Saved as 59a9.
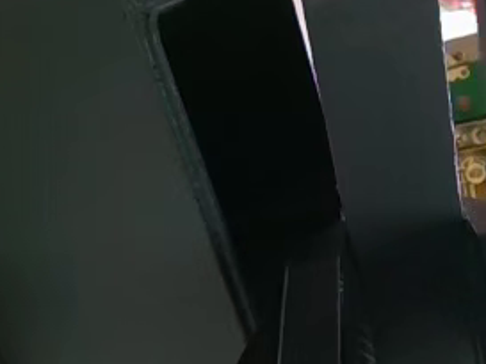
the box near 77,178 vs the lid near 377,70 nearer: the lid
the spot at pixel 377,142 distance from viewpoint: 0.080 metres
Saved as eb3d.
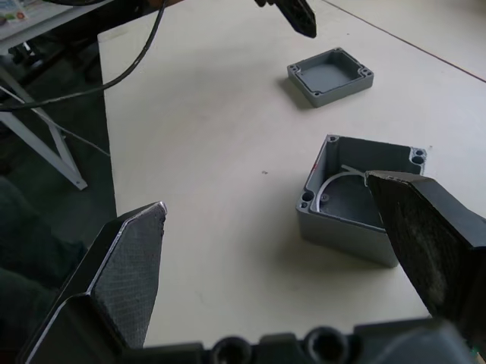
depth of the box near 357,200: 0.239 metres
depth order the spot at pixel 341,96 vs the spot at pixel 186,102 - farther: the spot at pixel 186,102
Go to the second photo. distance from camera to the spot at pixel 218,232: 0.246 metres
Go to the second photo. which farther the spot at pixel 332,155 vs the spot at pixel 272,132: the spot at pixel 272,132
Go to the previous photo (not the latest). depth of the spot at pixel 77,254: 0.103 metres
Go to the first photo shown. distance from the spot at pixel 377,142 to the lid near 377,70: 0.009 metres
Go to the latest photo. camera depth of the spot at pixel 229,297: 0.210 metres
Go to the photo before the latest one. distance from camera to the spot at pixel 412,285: 0.086 metres
